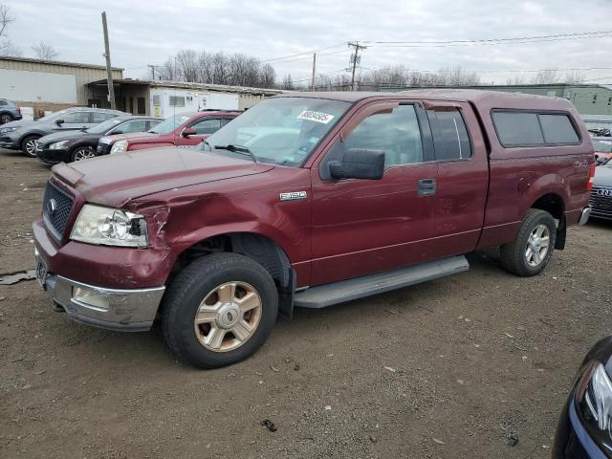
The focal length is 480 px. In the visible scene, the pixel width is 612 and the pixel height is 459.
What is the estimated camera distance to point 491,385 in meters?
3.31

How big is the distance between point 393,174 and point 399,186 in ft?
0.38

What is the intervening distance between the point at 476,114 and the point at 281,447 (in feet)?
11.8

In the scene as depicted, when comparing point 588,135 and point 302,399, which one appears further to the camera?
point 588,135

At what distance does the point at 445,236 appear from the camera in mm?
4414

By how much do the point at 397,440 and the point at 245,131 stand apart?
110 inches

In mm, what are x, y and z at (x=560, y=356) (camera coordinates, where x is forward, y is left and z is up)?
(3766, -1997, -993)

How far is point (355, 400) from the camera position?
307cm

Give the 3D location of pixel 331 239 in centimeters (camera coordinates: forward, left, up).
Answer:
(366, -19, -8)

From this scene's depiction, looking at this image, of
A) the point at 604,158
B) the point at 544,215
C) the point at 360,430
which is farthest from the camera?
the point at 604,158

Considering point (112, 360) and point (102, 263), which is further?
point (112, 360)

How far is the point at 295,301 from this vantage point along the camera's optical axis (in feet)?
11.9

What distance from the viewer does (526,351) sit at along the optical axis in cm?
383

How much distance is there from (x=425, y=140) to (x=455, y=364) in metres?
1.90

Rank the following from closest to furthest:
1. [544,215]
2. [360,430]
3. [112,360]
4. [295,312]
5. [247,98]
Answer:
[360,430]
[112,360]
[295,312]
[544,215]
[247,98]

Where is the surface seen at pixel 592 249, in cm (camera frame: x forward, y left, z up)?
(707, -421, -29)

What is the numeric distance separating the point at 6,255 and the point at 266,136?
3550 mm

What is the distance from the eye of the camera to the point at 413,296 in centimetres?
482

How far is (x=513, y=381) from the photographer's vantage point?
339cm

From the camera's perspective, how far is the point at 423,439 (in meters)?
2.75

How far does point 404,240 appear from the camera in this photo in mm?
4109

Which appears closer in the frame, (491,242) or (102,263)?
(102,263)

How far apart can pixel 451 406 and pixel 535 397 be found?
619 mm
